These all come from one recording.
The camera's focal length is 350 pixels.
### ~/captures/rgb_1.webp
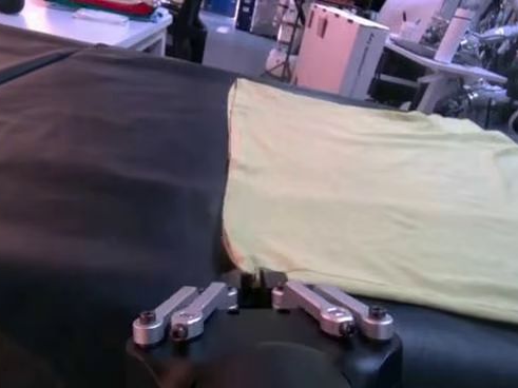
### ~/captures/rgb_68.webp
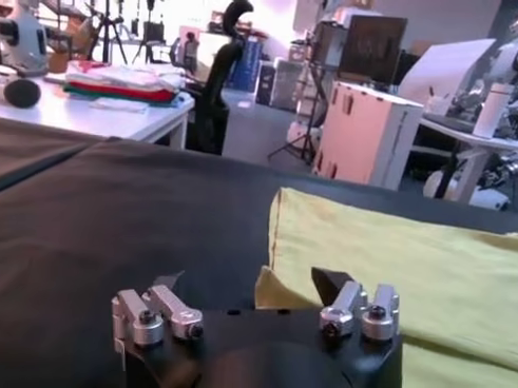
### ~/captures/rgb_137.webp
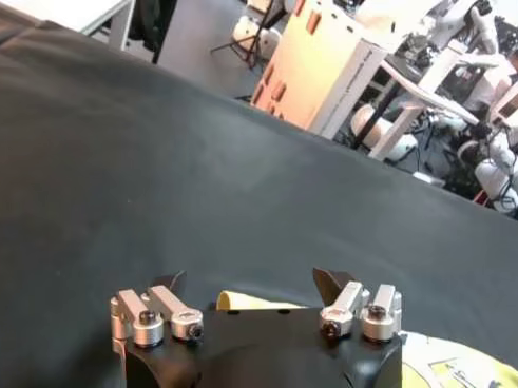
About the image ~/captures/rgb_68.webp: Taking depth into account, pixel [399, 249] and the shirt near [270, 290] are 7.9 inches apart.
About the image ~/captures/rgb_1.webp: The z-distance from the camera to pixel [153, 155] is 13.9 inches.
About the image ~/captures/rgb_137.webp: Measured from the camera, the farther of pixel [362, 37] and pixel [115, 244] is pixel [362, 37].
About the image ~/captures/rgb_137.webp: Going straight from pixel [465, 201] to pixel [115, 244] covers 25.0 inches.
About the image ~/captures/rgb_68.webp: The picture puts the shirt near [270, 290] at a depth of 10.8 inches.
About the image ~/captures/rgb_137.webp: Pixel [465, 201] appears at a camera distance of 25.8 inches.
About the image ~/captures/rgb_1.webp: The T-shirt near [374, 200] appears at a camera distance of 15.0 inches.
